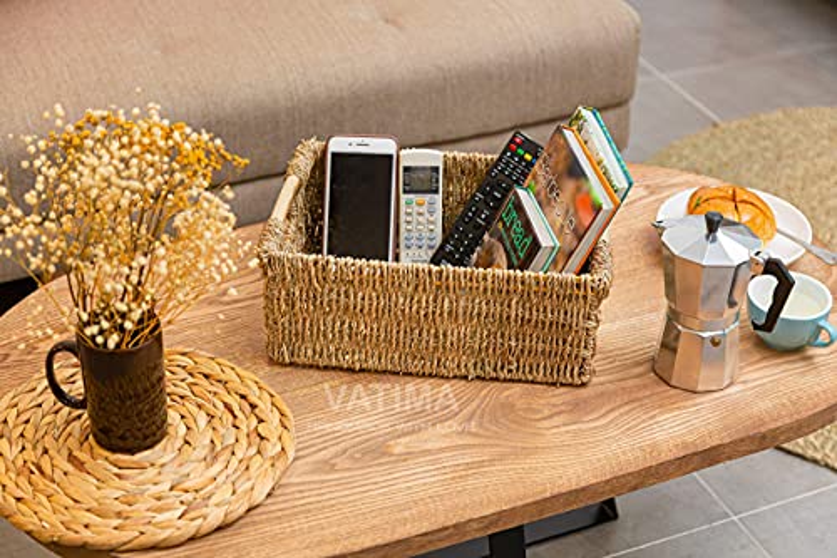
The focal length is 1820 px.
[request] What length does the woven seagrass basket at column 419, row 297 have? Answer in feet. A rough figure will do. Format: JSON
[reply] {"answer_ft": 1}
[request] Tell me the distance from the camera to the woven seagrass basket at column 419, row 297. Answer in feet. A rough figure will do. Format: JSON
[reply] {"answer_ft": 6}
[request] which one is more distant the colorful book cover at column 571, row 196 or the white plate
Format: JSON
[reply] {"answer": "white plate"}
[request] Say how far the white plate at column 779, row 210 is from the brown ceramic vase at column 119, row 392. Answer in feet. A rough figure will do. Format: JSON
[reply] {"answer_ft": 3}
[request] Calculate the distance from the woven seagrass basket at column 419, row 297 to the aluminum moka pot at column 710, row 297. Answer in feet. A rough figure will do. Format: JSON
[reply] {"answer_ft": 1}
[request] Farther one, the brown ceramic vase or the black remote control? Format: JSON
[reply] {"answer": "black remote control"}
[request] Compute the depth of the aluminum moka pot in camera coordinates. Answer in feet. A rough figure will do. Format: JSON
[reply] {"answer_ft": 6}
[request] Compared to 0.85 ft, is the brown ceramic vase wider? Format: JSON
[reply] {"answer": false}
